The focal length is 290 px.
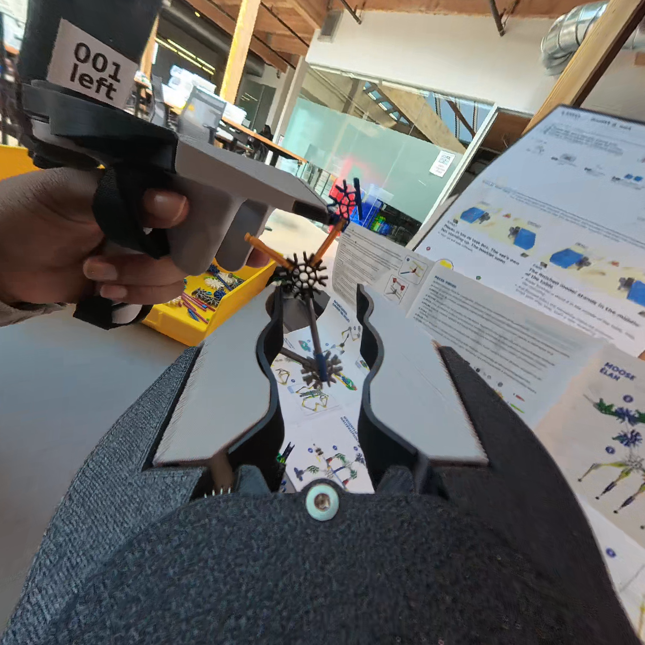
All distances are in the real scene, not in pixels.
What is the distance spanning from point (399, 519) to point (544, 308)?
0.406m

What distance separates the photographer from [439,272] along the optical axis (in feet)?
1.237

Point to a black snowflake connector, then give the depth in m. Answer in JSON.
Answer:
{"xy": [304, 274], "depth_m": 0.140}

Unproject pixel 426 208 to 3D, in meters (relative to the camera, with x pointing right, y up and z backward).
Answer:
(1.429, 1.583, -3.967)

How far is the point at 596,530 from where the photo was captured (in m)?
0.288

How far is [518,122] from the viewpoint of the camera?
137.46 inches

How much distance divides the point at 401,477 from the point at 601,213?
486 mm

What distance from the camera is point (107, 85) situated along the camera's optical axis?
0.164 m

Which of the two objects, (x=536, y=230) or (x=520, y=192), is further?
(x=520, y=192)

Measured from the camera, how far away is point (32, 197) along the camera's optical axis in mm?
144

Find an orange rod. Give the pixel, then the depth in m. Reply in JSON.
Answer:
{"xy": [324, 243], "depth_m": 0.140}

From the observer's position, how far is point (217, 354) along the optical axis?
91 millimetres

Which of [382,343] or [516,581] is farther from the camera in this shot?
[382,343]

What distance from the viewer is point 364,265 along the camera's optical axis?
46.5 centimetres

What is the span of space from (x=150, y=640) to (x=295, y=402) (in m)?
0.393

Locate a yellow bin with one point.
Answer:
(200, 315)

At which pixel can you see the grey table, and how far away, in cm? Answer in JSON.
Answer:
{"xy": [51, 382], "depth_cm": 29.6}

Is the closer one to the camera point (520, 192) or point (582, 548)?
point (582, 548)

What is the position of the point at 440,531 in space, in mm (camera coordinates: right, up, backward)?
(20, -35, -49)

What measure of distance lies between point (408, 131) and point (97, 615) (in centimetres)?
509.5

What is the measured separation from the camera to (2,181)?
149 mm
